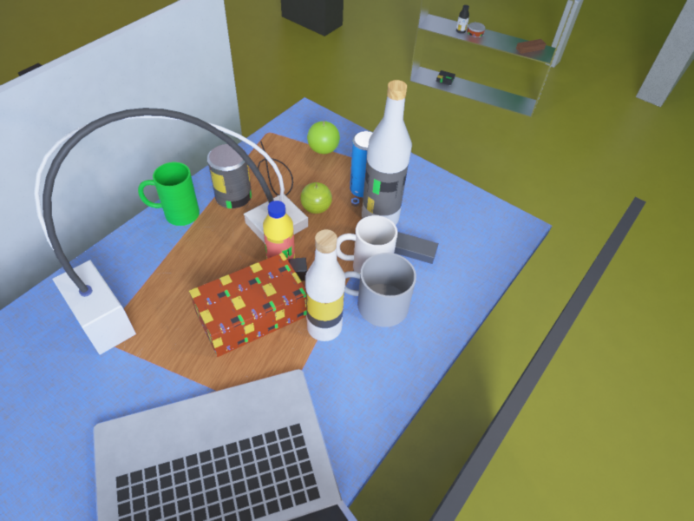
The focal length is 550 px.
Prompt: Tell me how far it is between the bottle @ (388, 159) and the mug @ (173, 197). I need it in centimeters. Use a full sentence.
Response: The 3D distance between the bottle @ (388, 159) and the mug @ (173, 197) comes to 39.7 centimetres.

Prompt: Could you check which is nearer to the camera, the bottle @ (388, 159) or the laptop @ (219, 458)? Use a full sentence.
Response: Of the laptop @ (219, 458) and the bottle @ (388, 159), the one nearer the lens is the laptop.

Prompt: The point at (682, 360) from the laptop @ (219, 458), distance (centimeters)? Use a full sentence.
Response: The segment joining the point at (682, 360) and the laptop @ (219, 458) has a length of 182.6 centimetres.

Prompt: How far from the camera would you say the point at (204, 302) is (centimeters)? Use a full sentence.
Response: The point at (204, 302) lies at roughly 87.7 centimetres from the camera.

